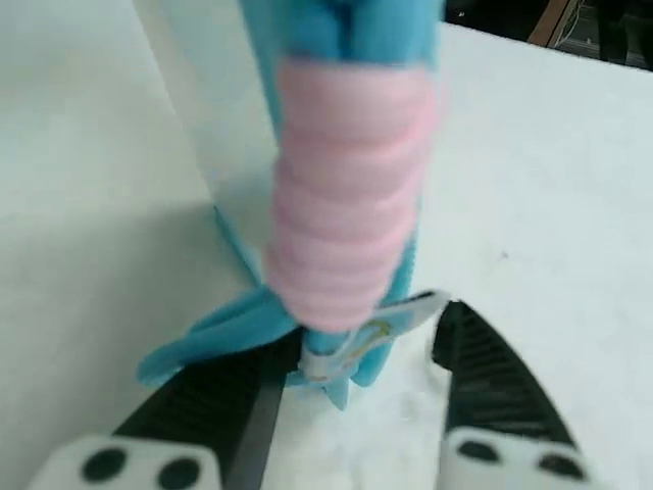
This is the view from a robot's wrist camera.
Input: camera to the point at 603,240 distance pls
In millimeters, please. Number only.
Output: 242
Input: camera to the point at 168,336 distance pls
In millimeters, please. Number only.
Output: 198
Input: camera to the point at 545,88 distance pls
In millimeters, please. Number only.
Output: 303
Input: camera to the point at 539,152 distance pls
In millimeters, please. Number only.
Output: 273
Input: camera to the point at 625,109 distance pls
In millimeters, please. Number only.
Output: 297
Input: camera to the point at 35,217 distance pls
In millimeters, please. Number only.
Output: 225
